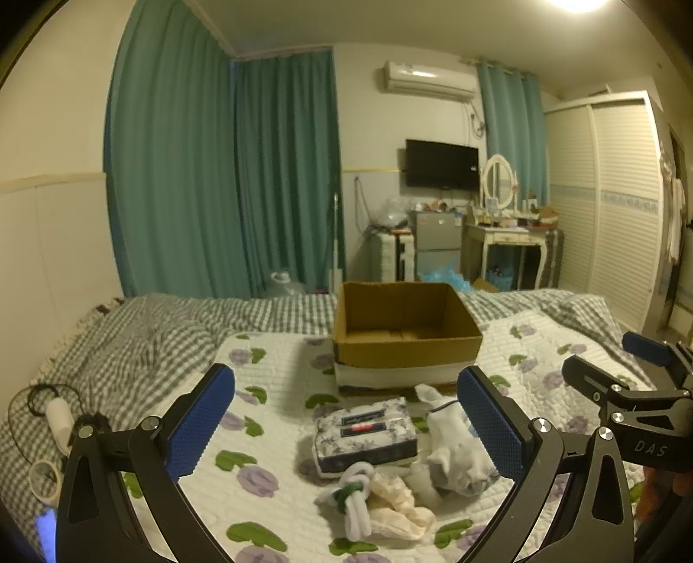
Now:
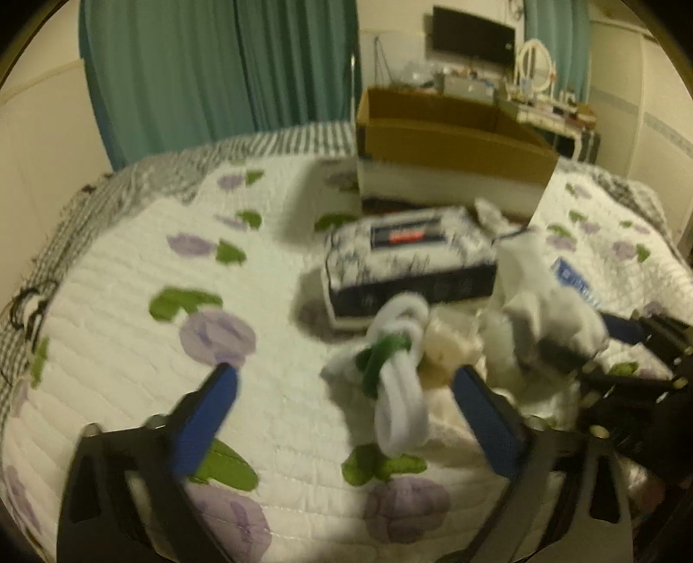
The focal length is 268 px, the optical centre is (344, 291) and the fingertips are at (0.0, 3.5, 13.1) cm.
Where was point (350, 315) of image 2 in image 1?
[330, 472]
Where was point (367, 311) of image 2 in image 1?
[340, 469]
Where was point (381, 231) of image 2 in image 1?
[347, 422]
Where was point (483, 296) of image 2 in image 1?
[410, 456]
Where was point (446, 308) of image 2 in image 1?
[384, 467]
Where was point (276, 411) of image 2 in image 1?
[292, 518]
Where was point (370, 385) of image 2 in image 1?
[341, 508]
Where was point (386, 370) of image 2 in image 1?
[348, 500]
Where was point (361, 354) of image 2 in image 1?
[336, 492]
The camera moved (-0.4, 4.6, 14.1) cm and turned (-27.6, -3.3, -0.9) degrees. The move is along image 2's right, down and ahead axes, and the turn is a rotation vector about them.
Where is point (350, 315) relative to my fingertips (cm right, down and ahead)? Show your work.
Match in image 1: (330, 472)
Lens distortion: too large to triangulate
Depth ≈ 17.6 cm
Right of the camera = (x - centre x) × depth / focal length = (350 - 344) × 17.6 / 268 = 0.4 cm
Down from the camera = (y - centre y) × depth / focal length = (315 - 291) × 17.6 / 268 = 1.6 cm
From the fingertips = (right, down, depth) - fingertips = (0.4, 1.6, 17.6) - (0.0, 3.5, 13.1) = (0.4, -1.9, 4.5) cm
Between the fingers? no
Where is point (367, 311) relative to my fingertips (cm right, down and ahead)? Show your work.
Match in image 1: (340, 469)
Lens distortion: too large to triangulate
Depth ≈ 17.3 cm
Right of the camera = (x - centre x) × depth / focal length = (367 - 344) × 17.3 / 268 = 1.5 cm
Down from the camera = (y - centre y) × depth / focal length = (311 - 291) × 17.3 / 268 = 1.3 cm
From the fingertips = (right, down, depth) - fingertips = (1.5, 1.3, 17.3) - (0.0, 3.5, 13.1) = (1.5, -2.2, 4.2) cm
Between the fingers? no
